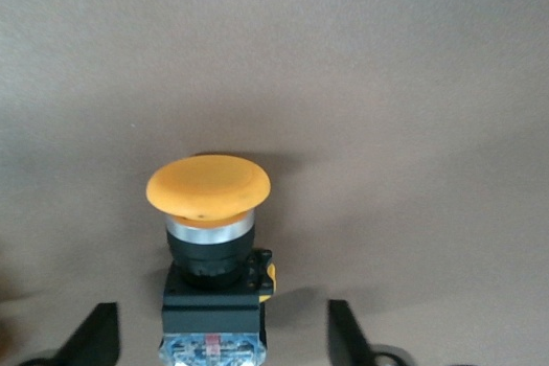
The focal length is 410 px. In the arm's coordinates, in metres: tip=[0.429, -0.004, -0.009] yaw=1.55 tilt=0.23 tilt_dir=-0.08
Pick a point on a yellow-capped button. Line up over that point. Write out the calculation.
Yellow-capped button: pixel (210, 262)
Spot straight below the gripper: (224, 314)
Gap right in the picture ~ -0.001 m
Gap up in the picture ~ 0.041 m
Picture right, in the arm's axes = (cos(yaw), sin(yaw)) = (cos(1.55), sin(1.55)) = (0.021, 1.000)
Picture up, in the arm's axes = (-sin(yaw), cos(yaw)) = (-1.000, 0.021)
Move = gap right * picture right + gap up * picture up = -0.001 * (0.021, 1.000) + 0.041 * (-1.000, 0.021) = (-0.041, 0.000) m
Goal = tip + move = (0.429, -0.004) + (-0.041, 0.000) = (0.388, -0.004) m
Distance to move = sqrt((-0.041)**2 + 0.000**2) = 0.041 m
Already lined up (within 0.02 m)? 0.041 >= 0.02, so no
